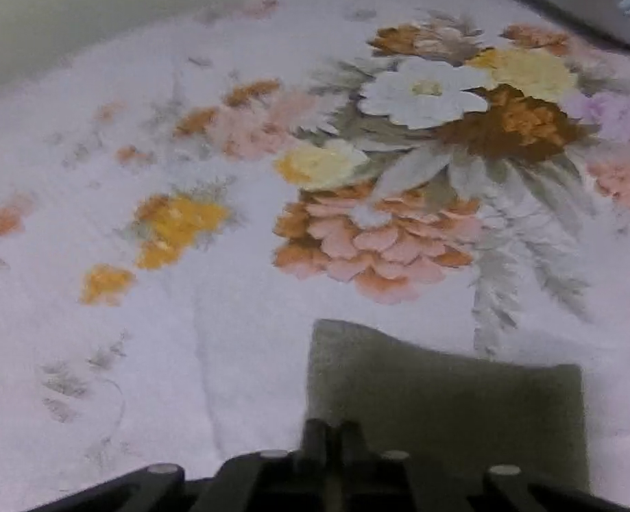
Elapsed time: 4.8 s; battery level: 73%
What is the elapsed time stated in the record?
The elapsed time is 4.8 s.
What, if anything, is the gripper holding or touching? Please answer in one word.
Unclear
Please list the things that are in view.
A floral-print fabric, a dark greyish cloth-like piece and a black gripper are in view.
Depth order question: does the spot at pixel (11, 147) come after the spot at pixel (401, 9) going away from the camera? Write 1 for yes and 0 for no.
0
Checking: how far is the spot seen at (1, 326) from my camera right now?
The depth is 30.0cm.
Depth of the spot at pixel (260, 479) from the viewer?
It's roughly 8.8cm from the lens.
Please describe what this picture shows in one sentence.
The picture shows a pale fabric printed with colourful flowers, on which a dark greyish cloth-like piece lies beside a black gripper at the bottom edge.
